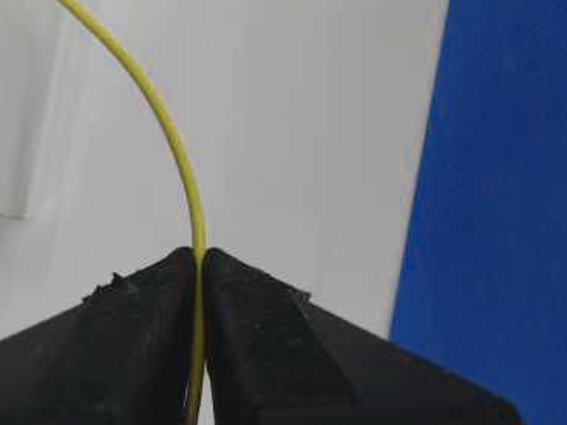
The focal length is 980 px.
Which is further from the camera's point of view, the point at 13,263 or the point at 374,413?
the point at 13,263

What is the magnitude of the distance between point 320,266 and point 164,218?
1.55 inches

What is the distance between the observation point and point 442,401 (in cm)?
8.0

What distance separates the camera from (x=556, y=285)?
0.832 feet

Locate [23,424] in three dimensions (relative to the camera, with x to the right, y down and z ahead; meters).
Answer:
(-0.019, 0.016, 0.072)

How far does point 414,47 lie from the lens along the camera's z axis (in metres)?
0.243

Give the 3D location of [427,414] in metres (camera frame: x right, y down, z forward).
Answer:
(0.011, 0.016, 0.077)

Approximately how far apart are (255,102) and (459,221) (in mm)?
59

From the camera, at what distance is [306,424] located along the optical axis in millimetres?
75

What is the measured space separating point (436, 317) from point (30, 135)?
110 millimetres

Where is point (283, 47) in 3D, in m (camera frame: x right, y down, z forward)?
(0.000, -0.040, 0.238)

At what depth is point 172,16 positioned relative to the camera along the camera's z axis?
0.766 feet

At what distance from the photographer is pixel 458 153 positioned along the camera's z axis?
0.820 feet

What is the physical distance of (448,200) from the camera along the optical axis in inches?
9.83

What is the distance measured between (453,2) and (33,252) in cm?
12.0

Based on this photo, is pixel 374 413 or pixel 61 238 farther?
pixel 61 238

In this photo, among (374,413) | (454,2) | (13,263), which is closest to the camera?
(374,413)

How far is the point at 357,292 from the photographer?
241 mm

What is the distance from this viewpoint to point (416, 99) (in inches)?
9.57

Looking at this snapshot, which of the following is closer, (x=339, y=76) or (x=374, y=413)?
(x=374, y=413)

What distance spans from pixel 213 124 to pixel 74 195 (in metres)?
0.037

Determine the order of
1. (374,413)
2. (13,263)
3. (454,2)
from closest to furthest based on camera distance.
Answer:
(374,413) → (13,263) → (454,2)

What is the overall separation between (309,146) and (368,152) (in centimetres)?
1.4
